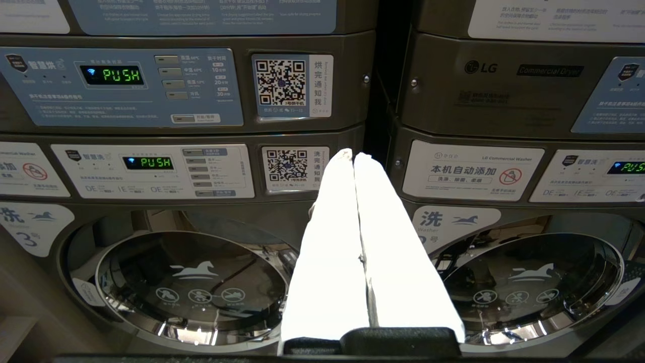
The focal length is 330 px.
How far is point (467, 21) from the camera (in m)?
0.371
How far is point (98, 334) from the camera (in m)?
0.938
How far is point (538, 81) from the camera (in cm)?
41.1
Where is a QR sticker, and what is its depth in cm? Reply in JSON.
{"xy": [280, 73], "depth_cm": 41.2}
